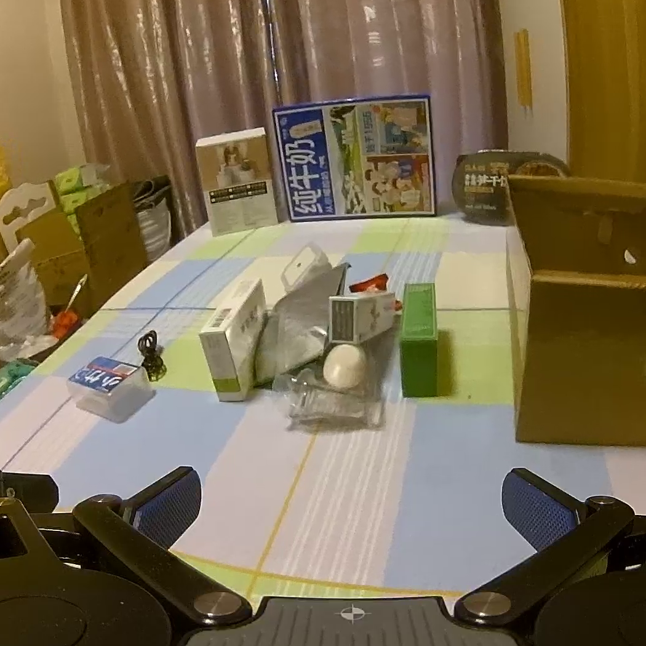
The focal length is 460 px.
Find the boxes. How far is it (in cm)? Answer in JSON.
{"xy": [418, 339], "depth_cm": 35.7}
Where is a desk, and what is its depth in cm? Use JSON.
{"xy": [353, 489], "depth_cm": 30.4}
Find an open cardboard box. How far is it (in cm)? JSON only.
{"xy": [636, 359], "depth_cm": 25.9}
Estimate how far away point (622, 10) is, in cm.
57.1
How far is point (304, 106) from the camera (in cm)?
71.8
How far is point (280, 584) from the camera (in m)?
0.245
